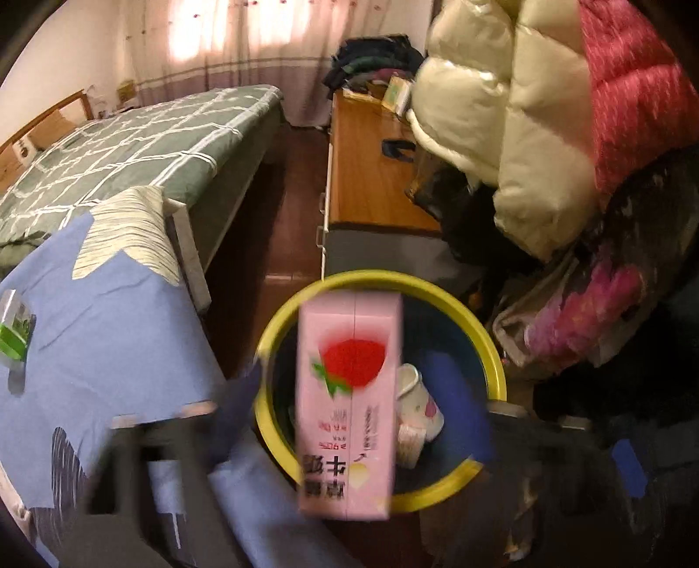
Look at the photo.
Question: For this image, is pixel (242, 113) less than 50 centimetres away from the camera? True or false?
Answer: false

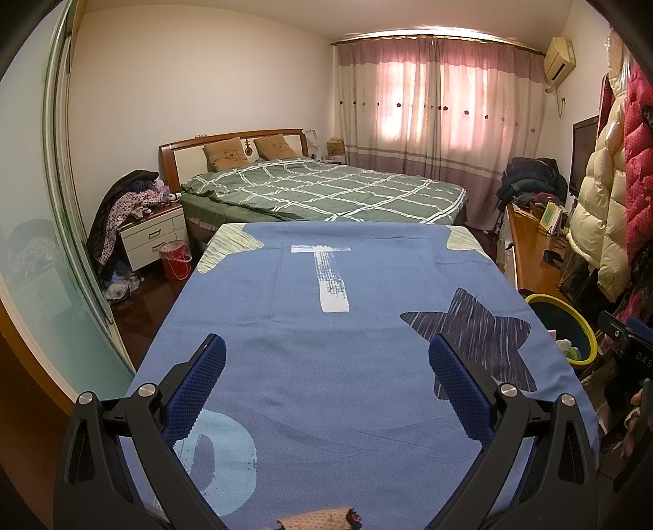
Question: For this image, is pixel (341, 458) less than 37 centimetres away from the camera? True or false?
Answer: true

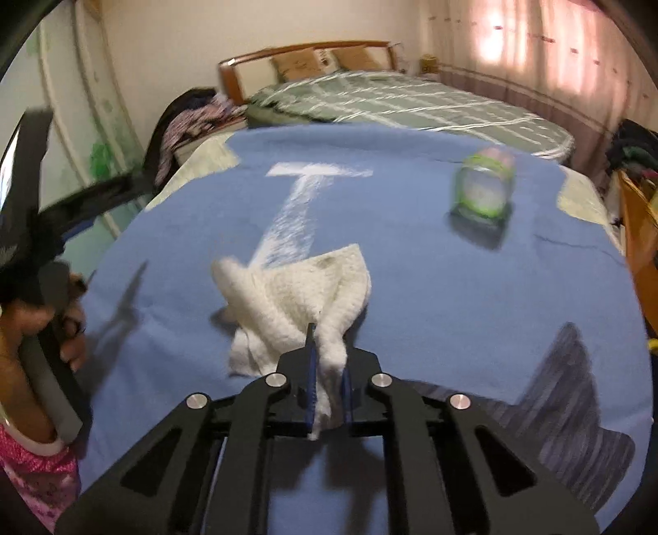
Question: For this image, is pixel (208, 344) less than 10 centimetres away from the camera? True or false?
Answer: false

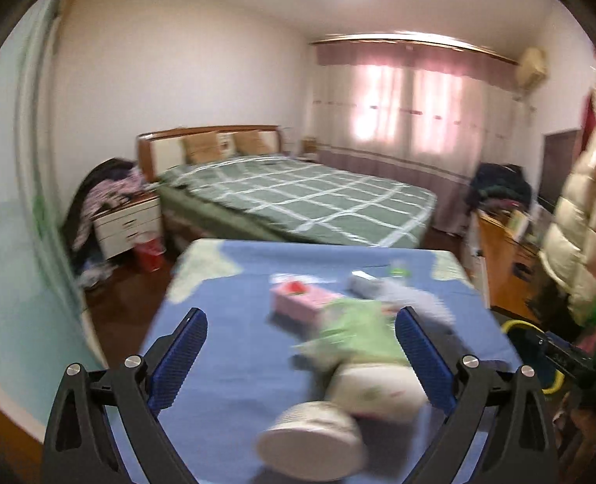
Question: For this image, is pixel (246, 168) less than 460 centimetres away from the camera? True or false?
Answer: true

